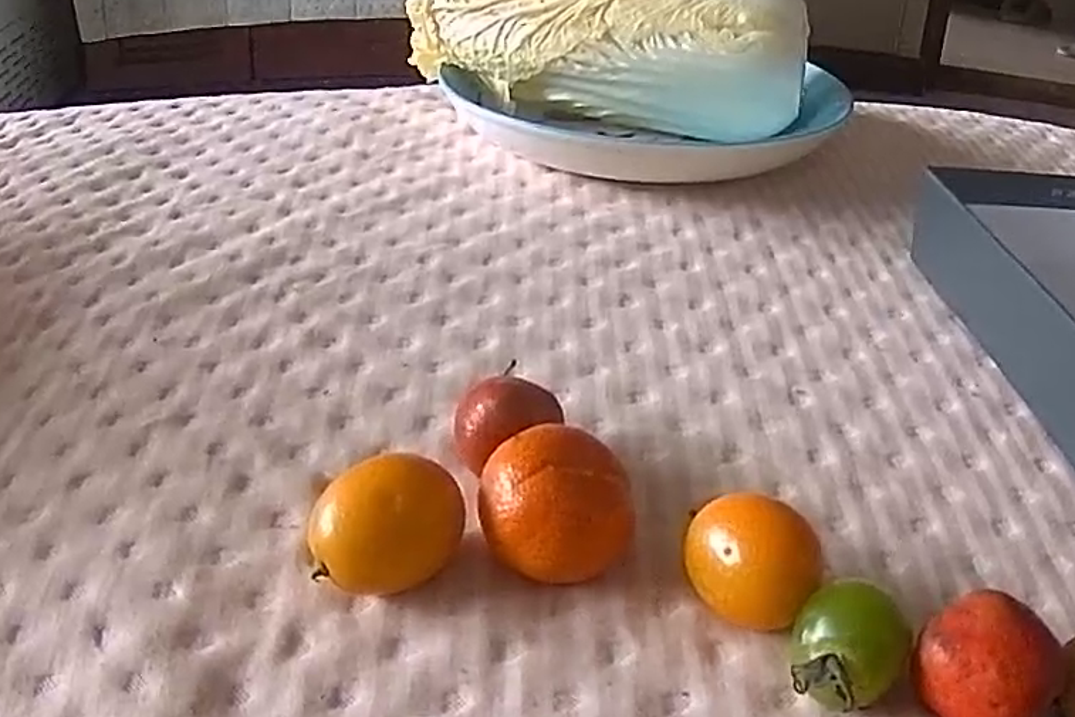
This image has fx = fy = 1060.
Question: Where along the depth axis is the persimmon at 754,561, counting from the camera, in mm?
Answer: 242 millimetres

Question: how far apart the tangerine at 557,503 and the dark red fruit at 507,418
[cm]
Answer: 3.9 centimetres

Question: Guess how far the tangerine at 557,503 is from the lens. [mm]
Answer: 245 millimetres

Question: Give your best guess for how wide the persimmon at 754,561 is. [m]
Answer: 0.033 metres

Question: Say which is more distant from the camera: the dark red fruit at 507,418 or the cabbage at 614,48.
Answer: The cabbage

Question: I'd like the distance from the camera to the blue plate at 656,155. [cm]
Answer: 43.3 centimetres

